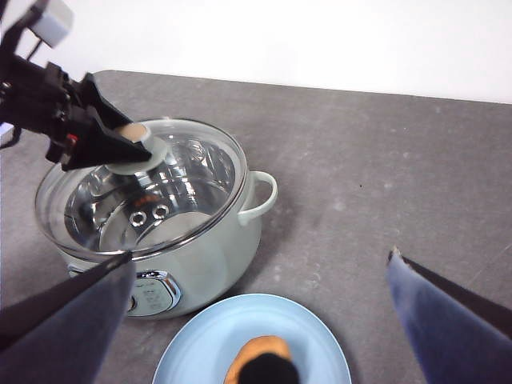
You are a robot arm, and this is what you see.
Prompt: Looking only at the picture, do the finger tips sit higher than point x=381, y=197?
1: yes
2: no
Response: 2

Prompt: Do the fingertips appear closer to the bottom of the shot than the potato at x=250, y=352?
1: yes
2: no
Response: 2

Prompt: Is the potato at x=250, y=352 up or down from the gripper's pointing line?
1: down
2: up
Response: 1

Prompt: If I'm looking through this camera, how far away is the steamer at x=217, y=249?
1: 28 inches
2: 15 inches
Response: 2

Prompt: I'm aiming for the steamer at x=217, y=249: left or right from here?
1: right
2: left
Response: 2

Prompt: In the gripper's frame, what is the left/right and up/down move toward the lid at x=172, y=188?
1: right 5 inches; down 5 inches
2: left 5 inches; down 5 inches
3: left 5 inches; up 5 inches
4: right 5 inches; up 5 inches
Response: 2

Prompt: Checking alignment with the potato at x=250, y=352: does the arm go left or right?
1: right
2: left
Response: 2

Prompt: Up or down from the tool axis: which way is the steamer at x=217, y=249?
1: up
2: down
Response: 2

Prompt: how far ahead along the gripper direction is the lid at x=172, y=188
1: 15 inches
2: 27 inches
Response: 1

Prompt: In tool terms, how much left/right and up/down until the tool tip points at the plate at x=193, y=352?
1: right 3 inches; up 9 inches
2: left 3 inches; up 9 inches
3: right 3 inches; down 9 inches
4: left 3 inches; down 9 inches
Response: 4

